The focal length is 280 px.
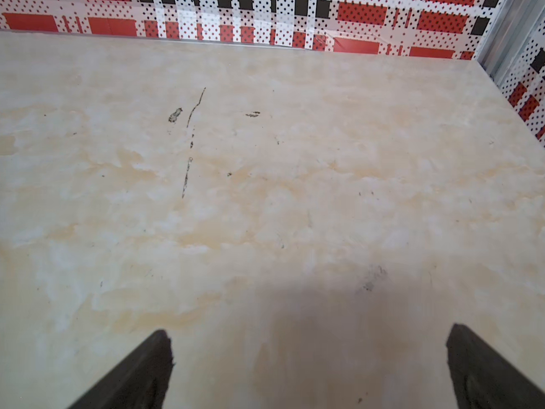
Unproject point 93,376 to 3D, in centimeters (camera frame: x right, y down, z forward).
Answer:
(-9.2, 8.3, 16.0)

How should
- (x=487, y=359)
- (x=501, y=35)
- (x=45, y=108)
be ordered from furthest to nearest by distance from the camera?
(x=501, y=35), (x=45, y=108), (x=487, y=359)

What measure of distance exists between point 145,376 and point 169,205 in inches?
5.97

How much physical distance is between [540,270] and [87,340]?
30.2 cm

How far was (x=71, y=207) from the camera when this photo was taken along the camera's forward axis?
227 mm

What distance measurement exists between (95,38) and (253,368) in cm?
46.1

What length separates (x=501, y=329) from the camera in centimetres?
16.9

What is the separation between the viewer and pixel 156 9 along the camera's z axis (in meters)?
0.396

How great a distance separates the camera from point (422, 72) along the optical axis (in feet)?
1.228

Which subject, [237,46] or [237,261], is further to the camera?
[237,46]

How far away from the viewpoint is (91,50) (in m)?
0.391

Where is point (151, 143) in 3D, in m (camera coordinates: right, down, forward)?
(-0.111, -0.053, 0.272)

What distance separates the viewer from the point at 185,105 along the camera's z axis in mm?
311

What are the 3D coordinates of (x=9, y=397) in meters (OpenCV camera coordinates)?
(-0.128, 0.088, 0.156)

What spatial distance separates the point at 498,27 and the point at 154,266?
0.512 meters

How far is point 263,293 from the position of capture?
0.186 meters

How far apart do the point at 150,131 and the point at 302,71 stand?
20.4cm

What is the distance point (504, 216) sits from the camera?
0.726ft

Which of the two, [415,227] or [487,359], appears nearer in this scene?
[487,359]

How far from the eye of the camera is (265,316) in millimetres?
177

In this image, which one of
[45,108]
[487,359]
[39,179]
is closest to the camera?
[487,359]

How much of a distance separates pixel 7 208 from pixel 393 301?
0.282 meters
